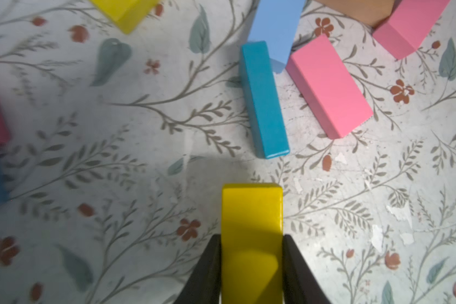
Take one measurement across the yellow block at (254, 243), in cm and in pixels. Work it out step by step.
Real size ≈ 2.7 cm
Endpoints: (221, 243), (281, 243)
Apparent size = 281 - 221 = 60 px
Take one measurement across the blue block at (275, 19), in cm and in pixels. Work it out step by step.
Real size ≈ 2.8 cm
Endpoints: (255, 13), (297, 26)
Apparent size = √((297 - 255)² + (26 - 13)²) = 44 px
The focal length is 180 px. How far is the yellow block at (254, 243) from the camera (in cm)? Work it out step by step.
Distance from the camera = focal length × real size / apparent size = 180 × 2.7 / 60 = 8.1 cm
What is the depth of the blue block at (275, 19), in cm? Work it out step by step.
Distance from the camera = focal length × real size / apparent size = 180 × 2.8 / 44 = 11.5 cm
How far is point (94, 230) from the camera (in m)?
0.111
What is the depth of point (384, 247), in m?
0.131
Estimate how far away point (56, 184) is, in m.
0.111
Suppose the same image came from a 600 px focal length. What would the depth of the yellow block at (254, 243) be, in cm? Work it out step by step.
Distance from the camera = focal length × real size / apparent size = 600 × 2.7 / 60 = 27.0 cm
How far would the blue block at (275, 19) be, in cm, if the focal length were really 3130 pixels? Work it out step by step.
Distance from the camera = focal length × real size / apparent size = 3130 × 2.8 / 44 = 199.2 cm
